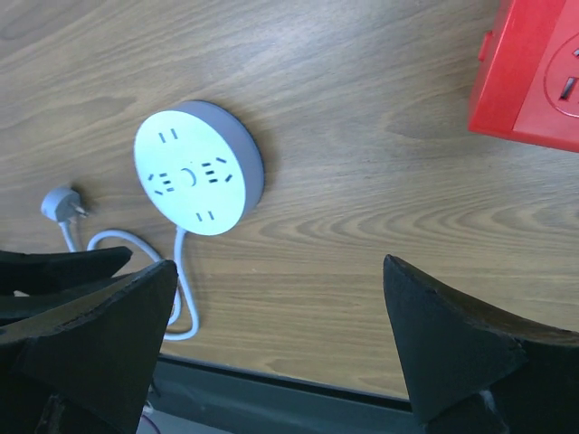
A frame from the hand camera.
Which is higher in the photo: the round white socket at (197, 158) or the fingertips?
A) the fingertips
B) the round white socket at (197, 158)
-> B
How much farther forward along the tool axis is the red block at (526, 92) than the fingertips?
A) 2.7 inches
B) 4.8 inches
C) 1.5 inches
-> C
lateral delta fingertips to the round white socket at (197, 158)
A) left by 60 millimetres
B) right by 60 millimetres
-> A
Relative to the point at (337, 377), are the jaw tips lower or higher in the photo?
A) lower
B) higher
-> B
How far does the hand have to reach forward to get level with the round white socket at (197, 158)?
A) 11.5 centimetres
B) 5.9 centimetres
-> A
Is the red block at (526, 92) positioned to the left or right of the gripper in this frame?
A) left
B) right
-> B
